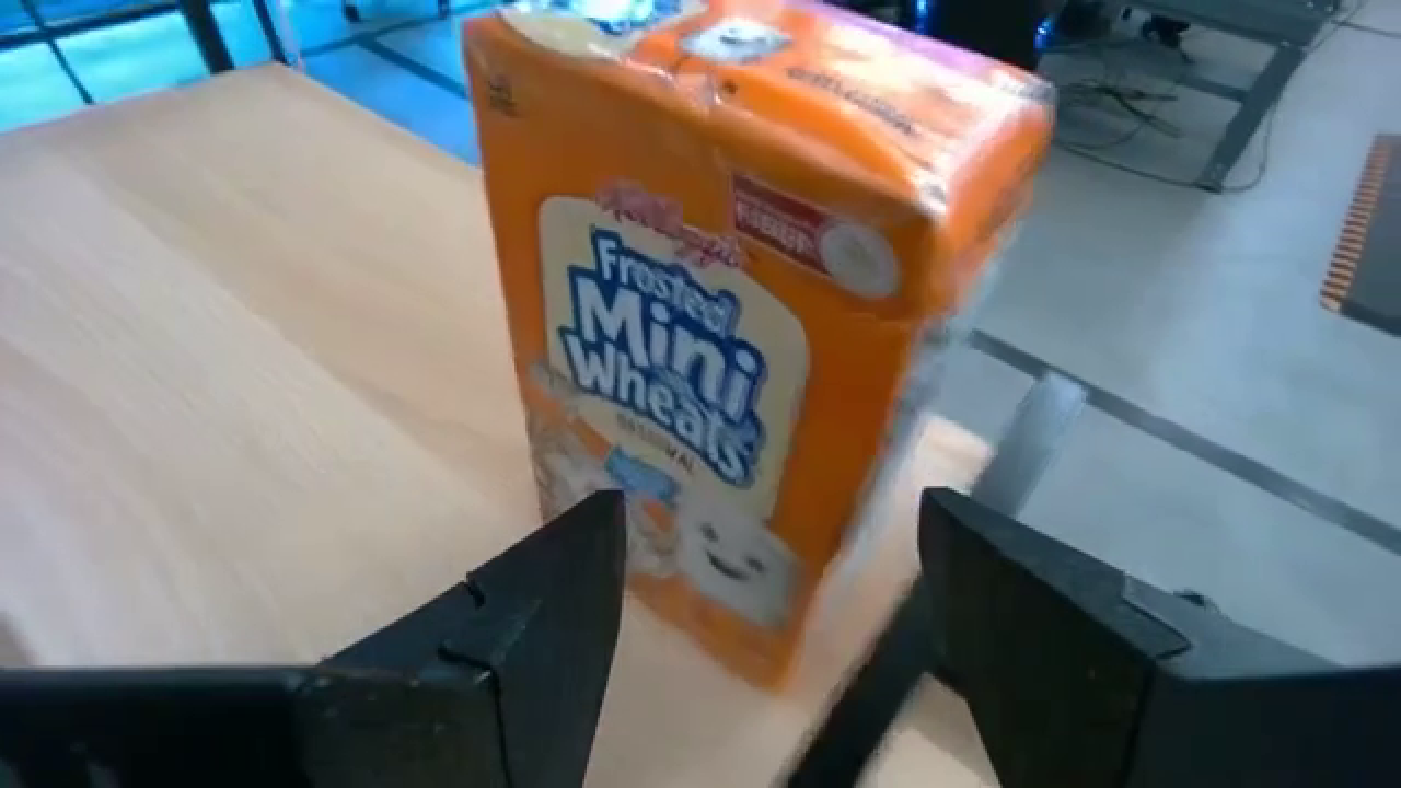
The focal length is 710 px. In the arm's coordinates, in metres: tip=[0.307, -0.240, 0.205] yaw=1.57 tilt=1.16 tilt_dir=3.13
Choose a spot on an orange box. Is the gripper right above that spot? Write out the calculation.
Orange box: pixel (760, 160)
Where the gripper would land: (756, 658)
Offset right in the picture ≈ -0.007 m
Offset up in the picture ≈ 0.014 m
Picture right, in the arm's axes = (cos(yaw), sin(yaw)) = (cos(1.57), sin(1.57)) = (0.001, 1.000)
Picture up, in the arm's axes = (-sin(yaw), cos(yaw)) = (-1.000, 0.001)
Move = offset right * picture right + offset up * picture up = -0.007 * (0.001, 1.000) + 0.014 * (-1.000, 0.001) = (-0.014, -0.007) m
New position = tip + move = (0.307, -0.240) + (-0.014, -0.007) = (0.293, -0.247) m
Distance to move = sqrt((-0.014)^2 + (-0.007)^2) = 0.016 m
Lined up (within 0.02 m)? 0.016 < 0.02, so yes
